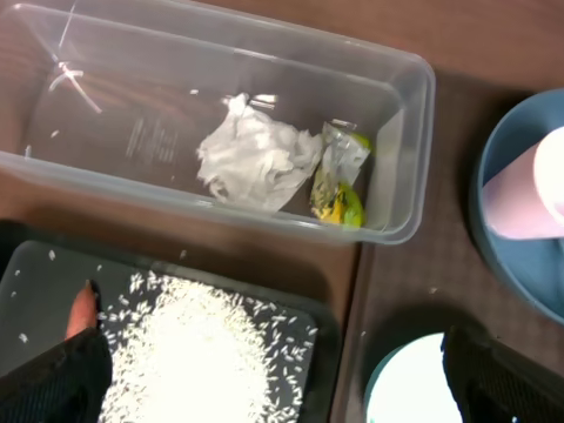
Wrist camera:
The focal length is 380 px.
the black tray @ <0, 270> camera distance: 0.29 metres
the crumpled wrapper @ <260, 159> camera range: 0.25 metres
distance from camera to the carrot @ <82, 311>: 0.28 metres
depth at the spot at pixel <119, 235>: 0.31 metres
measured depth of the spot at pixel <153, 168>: 0.32 metres
